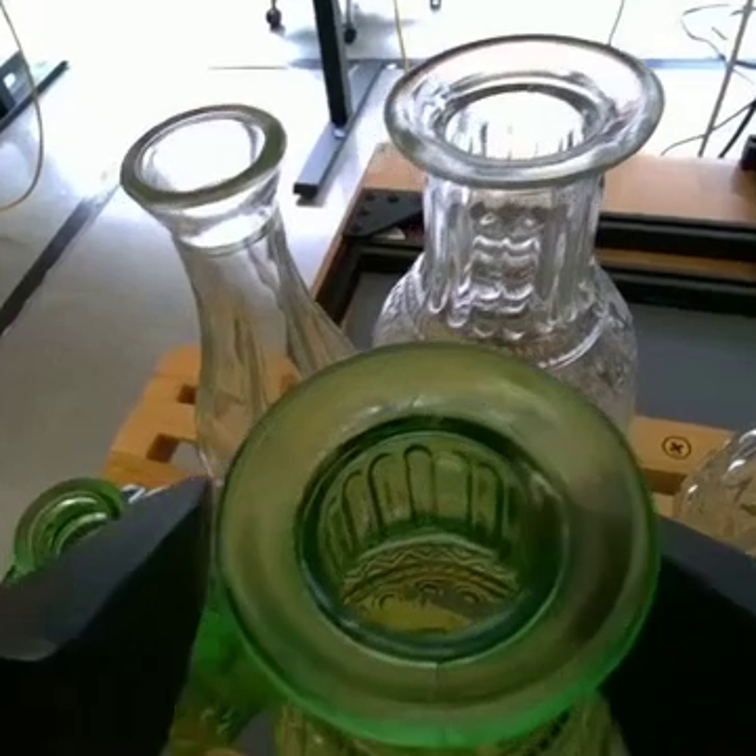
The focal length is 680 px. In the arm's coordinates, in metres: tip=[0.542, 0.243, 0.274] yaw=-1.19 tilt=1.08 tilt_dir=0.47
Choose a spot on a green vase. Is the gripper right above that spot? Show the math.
Green vase: pixel (437, 553)
Spot straight below the gripper: (377, 503)
Error right in the image ≈ 0.008 m
Error up in the image ≈ -0.017 m
Image right, in the arm's axes = (cos(yaw), sin(yaw)) = (cos(-1.19), sin(-1.19)) = (0.372, -0.928)
Image up, in the arm's axes = (-sin(yaw), cos(yaw)) = (0.928, 0.372)
Move = error right × image right + error up × image up = 0.008 × (0.372, -0.928) + (-0.017) × (0.928, 0.372) = (-0.013, -0.014) m
New position = tip + move = (0.542, 0.243) + (-0.013, -0.014) = (0.529, 0.229) m
Distance to move = √((-0.013)² + (-0.014)²) = 0.019 m
Lined up (within 0.02 m)? 0.019 < 0.02, so yes
